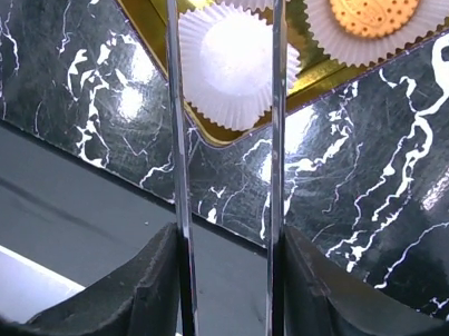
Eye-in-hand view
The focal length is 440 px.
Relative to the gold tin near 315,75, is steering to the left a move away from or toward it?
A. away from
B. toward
A

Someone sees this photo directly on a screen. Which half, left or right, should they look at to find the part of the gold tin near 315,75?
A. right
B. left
A

